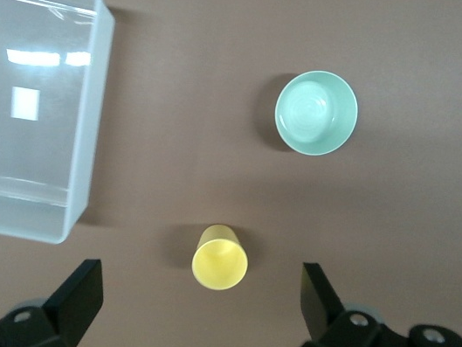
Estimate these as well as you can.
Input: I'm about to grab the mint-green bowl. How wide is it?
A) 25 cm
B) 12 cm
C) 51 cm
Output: B
